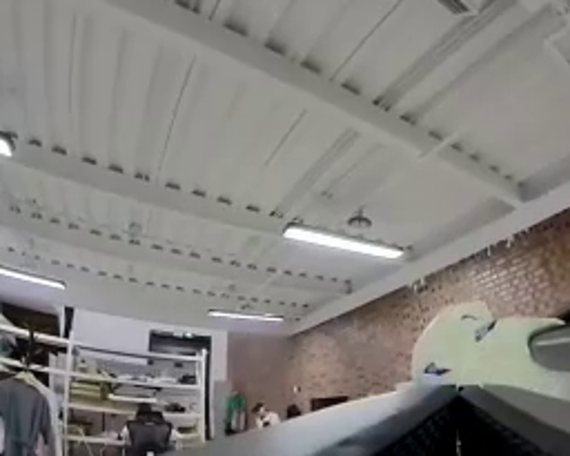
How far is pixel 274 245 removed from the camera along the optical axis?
366.0cm

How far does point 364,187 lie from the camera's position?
8.795ft

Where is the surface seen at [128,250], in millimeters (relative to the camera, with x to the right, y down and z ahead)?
(-1692, 232, 3819)

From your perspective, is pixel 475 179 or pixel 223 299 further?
pixel 223 299

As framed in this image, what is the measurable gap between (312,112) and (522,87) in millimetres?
1289

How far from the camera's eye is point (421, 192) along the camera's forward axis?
2.62 m

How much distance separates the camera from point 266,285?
422.1 cm

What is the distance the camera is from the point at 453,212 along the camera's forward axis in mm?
2866

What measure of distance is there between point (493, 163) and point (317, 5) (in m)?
1.75

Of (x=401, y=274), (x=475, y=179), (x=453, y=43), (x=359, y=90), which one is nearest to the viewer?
(x=453, y=43)

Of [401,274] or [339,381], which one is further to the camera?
[339,381]

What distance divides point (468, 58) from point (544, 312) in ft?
6.48

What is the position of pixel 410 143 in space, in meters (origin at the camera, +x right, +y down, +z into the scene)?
(0.739, -0.531, 1.932)

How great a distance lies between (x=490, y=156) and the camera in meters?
2.15

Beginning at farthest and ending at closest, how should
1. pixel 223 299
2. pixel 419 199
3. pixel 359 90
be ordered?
pixel 223 299, pixel 419 199, pixel 359 90

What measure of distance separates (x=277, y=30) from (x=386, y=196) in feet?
5.35

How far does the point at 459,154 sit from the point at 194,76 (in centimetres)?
178.9

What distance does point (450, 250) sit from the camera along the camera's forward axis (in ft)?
9.65

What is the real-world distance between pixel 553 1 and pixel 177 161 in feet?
8.27

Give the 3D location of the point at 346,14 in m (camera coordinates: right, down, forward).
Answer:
(0.217, -1.011, 1.443)

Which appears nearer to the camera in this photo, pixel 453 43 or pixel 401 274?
pixel 453 43

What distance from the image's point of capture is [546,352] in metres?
0.14

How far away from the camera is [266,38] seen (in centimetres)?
164.7
